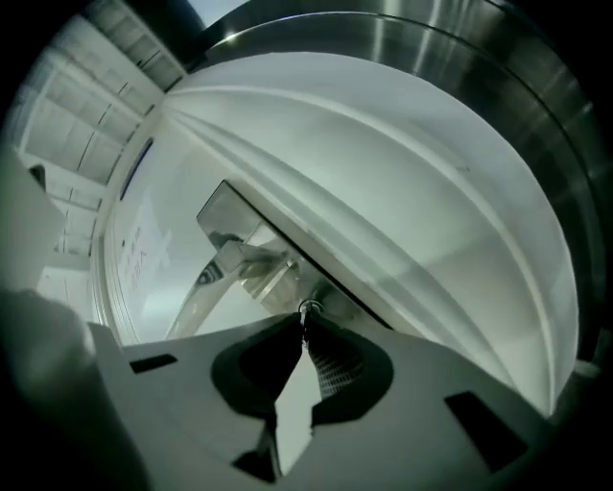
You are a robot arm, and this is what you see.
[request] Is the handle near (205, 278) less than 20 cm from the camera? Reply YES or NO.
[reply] YES
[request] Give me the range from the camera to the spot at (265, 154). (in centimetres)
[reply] approx. 13.1 cm
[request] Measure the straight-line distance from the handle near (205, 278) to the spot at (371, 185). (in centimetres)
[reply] approx. 13.8 cm
